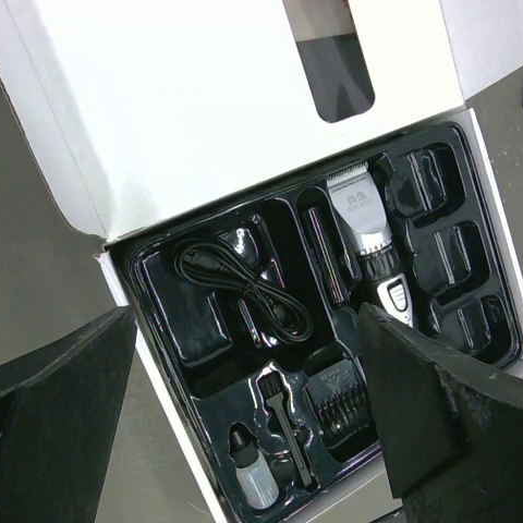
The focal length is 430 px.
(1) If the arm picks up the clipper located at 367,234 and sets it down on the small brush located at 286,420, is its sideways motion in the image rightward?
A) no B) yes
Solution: A
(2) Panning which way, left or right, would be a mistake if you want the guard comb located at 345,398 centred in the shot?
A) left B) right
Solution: A
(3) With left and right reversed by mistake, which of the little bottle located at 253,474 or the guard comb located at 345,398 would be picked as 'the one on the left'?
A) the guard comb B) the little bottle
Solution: A
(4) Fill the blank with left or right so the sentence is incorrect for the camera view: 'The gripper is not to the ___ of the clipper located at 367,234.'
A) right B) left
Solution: B
